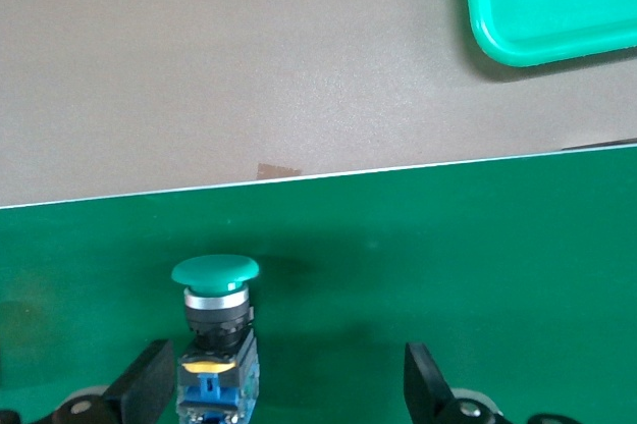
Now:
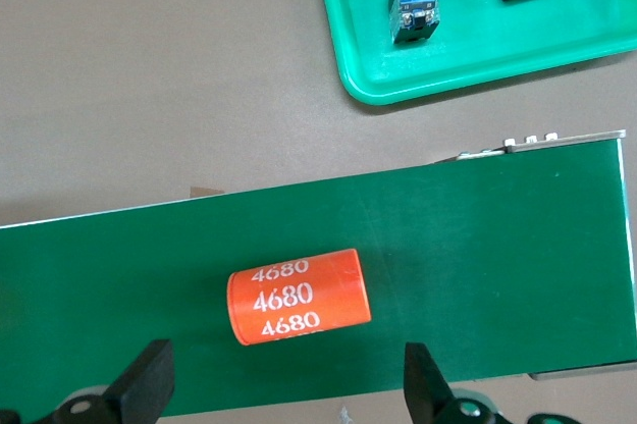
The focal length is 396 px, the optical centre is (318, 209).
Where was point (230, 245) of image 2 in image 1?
[336, 244]
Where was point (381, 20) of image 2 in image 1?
out of view
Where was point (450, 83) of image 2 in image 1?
[616, 40]
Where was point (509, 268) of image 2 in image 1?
out of view
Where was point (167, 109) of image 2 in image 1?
[232, 62]
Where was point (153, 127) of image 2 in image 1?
[213, 85]
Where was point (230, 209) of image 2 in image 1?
[339, 195]
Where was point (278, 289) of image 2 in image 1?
moved
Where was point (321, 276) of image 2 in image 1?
moved
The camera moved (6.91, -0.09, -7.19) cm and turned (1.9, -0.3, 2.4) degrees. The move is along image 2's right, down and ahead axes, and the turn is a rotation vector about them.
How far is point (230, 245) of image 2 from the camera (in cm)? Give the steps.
Same point in image 1: (336, 244)
Lens distortion: small
Corrected for the turn = (336, 244) rotated by (-1.9, 0.3, -2.4) degrees = (340, 256)
Shift in x = 340 - 230 = 110 px
Pixels from centre = 340 - 318 = 22 px
Depth = (focal length · move right - pixels from centre · move ahead) / shift = (396 · 6.91 - 22 · (-7.19)) / 110 = (2736.36 - (-158.18)) / 110 = 2894.54 / 110 = 26.3 cm
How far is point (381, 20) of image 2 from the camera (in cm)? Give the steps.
Same point in image 1: out of view, so can't triangulate
Depth ≈ 32.2 cm
